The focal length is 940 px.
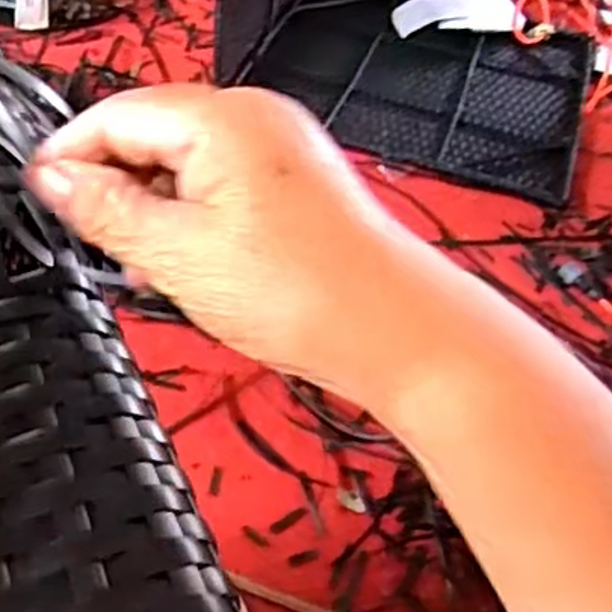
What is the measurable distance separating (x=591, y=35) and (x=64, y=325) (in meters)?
1.76

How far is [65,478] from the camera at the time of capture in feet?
0.91

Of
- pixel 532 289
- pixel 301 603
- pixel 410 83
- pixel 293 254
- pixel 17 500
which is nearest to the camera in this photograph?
pixel 293 254

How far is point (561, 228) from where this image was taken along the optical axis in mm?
1457

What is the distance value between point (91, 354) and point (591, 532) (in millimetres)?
161

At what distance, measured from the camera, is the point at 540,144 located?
1.57 m

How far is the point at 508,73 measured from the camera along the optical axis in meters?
1.76

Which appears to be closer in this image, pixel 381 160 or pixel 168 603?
pixel 168 603

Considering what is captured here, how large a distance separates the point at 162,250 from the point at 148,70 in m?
1.45

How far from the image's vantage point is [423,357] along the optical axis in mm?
245

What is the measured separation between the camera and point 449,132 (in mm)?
1592

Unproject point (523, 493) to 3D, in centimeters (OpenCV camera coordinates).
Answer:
(5.5, 4.7, 25.1)

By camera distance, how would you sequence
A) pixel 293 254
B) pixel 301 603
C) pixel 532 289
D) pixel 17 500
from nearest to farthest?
pixel 293 254
pixel 17 500
pixel 301 603
pixel 532 289

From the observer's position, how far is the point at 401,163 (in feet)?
4.98

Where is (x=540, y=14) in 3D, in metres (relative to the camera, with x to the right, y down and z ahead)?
(0.472, -0.588, 1.882)

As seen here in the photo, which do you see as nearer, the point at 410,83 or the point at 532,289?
the point at 532,289

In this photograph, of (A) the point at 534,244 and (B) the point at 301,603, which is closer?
(B) the point at 301,603

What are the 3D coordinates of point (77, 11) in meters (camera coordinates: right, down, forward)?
(-0.435, -0.562, 1.733)

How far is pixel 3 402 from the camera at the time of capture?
29.0 centimetres

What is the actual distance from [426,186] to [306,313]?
125.3 cm

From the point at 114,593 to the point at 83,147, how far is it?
124 millimetres

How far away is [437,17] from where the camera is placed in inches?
70.39

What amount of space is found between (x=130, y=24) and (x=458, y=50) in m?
0.63
